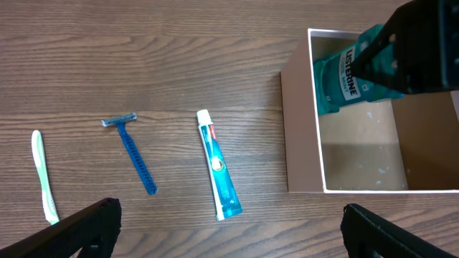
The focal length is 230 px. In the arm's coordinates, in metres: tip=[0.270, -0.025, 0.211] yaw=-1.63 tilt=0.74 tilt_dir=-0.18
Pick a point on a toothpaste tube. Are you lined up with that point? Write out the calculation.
Toothpaste tube: pixel (228, 207)
Where the gripper would land if lowered straight down: (210, 200)
Error right in the picture: about 0.023 m
Error up in the picture: about -0.008 m
Picture right, in the arm's axes = (cos(yaw), sin(yaw)) = (cos(-1.63), sin(-1.63)) = (-0.059, -0.998)
Picture up, in the arm's axes = (-sin(yaw), cos(yaw)) = (0.998, -0.059)
Move = error right * picture right + error up * picture up = 0.023 * (-0.059, -0.998) + (-0.008) * (0.998, -0.059) = (-0.009, -0.022) m
Target = tip + move = (0.270, -0.025) + (-0.009, -0.022) = (0.261, -0.047) m
Length of the move = sqrt((-0.009)^2 + (-0.022)^2) = 0.024 m
Lined up (within 0.02 m)? 0.024 >= 0.02, so no
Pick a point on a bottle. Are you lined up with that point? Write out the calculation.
Bottle: pixel (343, 89)
Where the gripper would land if lowered straight down: (210, 200)
Error right in the picture: about 0.144 m
Error up in the picture: about 0.124 m
Picture right, in the arm's axes = (cos(yaw), sin(yaw)) = (cos(-1.63), sin(-1.63)) = (-0.059, -0.998)
Picture up, in the arm's axes = (-sin(yaw), cos(yaw)) = (0.998, -0.059)
Move = error right * picture right + error up * picture up = 0.144 * (-0.059, -0.998) + 0.124 * (0.998, -0.059) = (0.115, -0.151) m
Target = tip + move = (0.270, -0.025) + (0.115, -0.151) = (0.385, -0.176) m
Length of the move = sqrt(0.115^2 + (-0.151)^2) = 0.190 m
Lined up (within 0.02 m)? 0.190 >= 0.02, so no
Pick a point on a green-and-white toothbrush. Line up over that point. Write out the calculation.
Green-and-white toothbrush: pixel (51, 216)
Where the gripper would land if lowered straight down: (210, 200)
Error right in the picture: about -0.187 m
Error up in the picture: about -0.019 m
Picture right, in the arm's axes = (cos(yaw), sin(yaw)) = (cos(-1.63), sin(-1.63)) = (-0.059, -0.998)
Picture up, in the arm's axes = (-sin(yaw), cos(yaw)) = (0.998, -0.059)
Move = error right * picture right + error up * picture up = -0.187 * (-0.059, -0.998) + (-0.019) * (0.998, -0.059) = (-0.008, 0.188) m
Target = tip + move = (0.270, -0.025) + (-0.008, 0.188) = (0.262, 0.163) m
Length of the move = sqrt((-0.008)^2 + 0.188^2) = 0.188 m
Already lined up (within 0.02 m)? 0.188 >= 0.02, so no
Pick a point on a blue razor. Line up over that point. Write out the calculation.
Blue razor: pixel (120, 120)
Where the gripper would land if lowered straight down: (210, 200)
Error right in the picture: about -0.122 m
Error up in the picture: about 0.100 m
Picture right, in the arm's axes = (cos(yaw), sin(yaw)) = (cos(-1.63), sin(-1.63)) = (-0.059, -0.998)
Picture up, in the arm's axes = (-sin(yaw), cos(yaw)) = (0.998, -0.059)
Move = error right * picture right + error up * picture up = -0.122 * (-0.059, -0.998) + 0.100 * (0.998, -0.059) = (0.107, 0.116) m
Target = tip + move = (0.270, -0.025) + (0.107, 0.116) = (0.377, 0.091) m
Length of the move = sqrt(0.107^2 + 0.116^2) = 0.158 m
Already lined up (within 0.02 m)? 0.158 >= 0.02, so no
